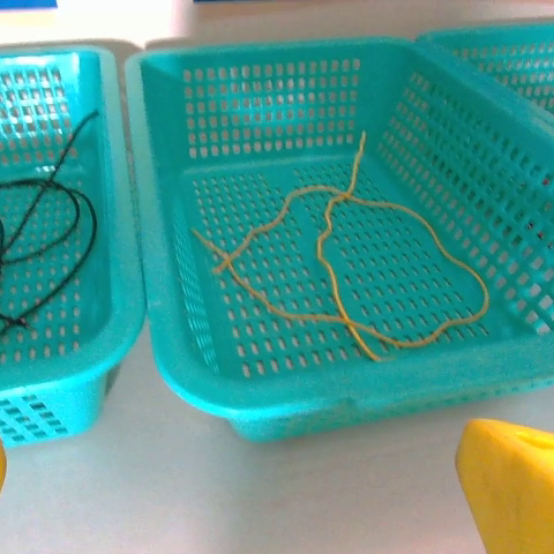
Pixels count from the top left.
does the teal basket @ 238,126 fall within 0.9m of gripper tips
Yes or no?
yes
